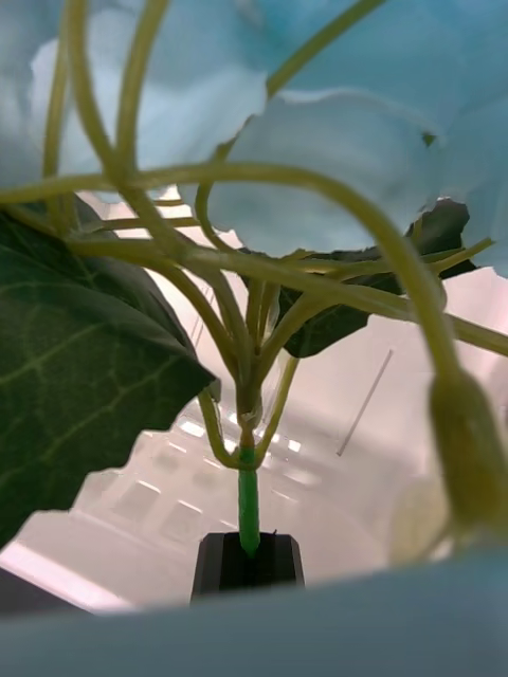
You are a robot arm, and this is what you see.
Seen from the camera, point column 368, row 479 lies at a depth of 258 mm.
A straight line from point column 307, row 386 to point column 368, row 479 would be 72 mm long.
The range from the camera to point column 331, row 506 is 265 mm.
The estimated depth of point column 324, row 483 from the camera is 265 mm.
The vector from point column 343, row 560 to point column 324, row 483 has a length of 46 mm.
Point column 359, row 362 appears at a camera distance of 241 mm.
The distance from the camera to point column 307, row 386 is 251 mm.
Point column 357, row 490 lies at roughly 261 mm from the camera.
